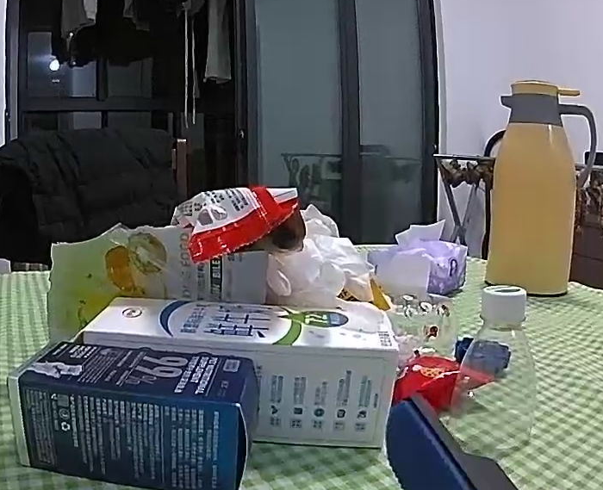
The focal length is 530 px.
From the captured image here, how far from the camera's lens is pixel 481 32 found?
10.025ft

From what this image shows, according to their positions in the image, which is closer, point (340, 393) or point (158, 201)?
point (340, 393)

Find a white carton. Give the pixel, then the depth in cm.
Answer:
(262, 367), 30.6 cm

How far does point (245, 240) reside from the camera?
31.2 centimetres

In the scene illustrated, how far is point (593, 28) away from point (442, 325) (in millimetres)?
2747

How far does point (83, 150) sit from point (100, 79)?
2.584 metres

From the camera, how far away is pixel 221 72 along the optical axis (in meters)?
3.216

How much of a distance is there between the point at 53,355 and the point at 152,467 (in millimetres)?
90

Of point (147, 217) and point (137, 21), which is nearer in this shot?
point (147, 217)

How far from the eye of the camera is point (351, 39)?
2.639 meters

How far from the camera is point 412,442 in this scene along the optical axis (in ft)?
0.337

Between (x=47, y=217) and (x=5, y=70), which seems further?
(x=5, y=70)

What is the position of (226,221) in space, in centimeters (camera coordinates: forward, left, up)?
(31.6, 4.4, 1.4)

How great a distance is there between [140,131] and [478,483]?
1.341 m

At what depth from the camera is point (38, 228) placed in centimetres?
108.5

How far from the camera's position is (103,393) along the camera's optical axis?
24.8 centimetres

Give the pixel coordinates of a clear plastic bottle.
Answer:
(494, 374)

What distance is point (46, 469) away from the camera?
0.257 meters

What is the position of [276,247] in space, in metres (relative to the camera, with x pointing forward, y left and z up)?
(0.333, 0.015, -0.002)

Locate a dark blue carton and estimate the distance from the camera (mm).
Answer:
(135, 421), 249 mm
